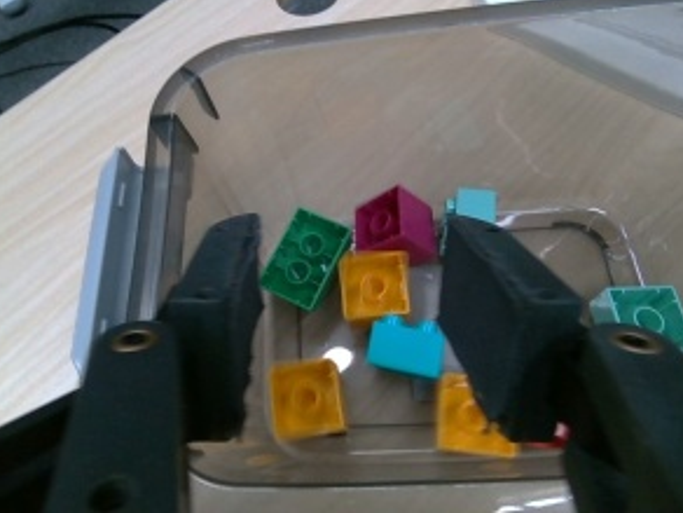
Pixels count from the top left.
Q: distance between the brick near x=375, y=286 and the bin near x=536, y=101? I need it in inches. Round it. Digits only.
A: 4
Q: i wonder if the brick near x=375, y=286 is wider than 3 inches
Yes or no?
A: No
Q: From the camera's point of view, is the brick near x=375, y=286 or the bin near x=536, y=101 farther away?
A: brick
